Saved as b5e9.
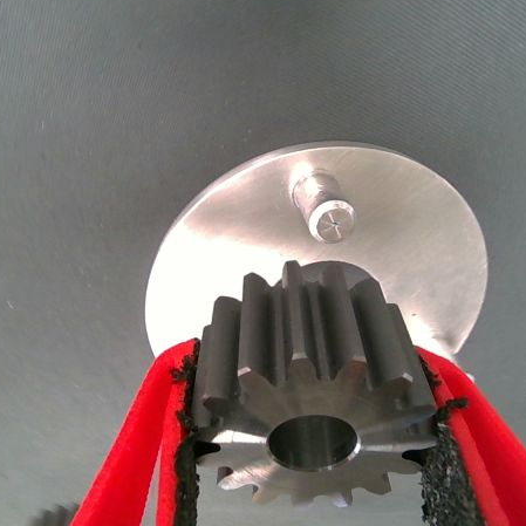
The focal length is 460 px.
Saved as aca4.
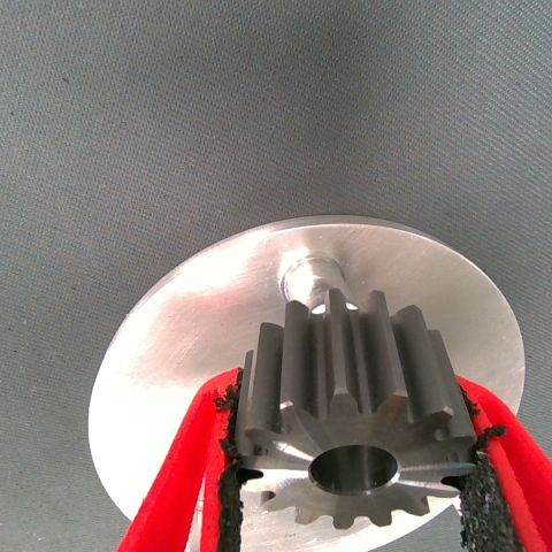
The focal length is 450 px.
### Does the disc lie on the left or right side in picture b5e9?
right

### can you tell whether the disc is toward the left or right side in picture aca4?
left

